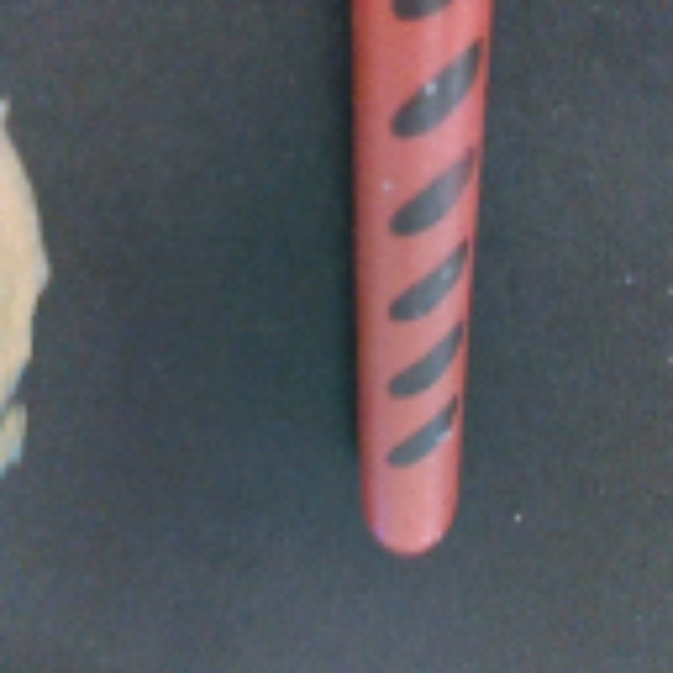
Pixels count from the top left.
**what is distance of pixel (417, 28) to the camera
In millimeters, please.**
About 82 mm.

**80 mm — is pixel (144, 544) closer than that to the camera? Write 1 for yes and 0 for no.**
0

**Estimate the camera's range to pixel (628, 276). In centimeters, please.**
About 11.4 cm.

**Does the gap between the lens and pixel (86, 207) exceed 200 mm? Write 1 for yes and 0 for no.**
0

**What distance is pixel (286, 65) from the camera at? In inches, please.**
About 3.8 in.

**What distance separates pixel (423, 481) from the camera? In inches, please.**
About 4.4 in.

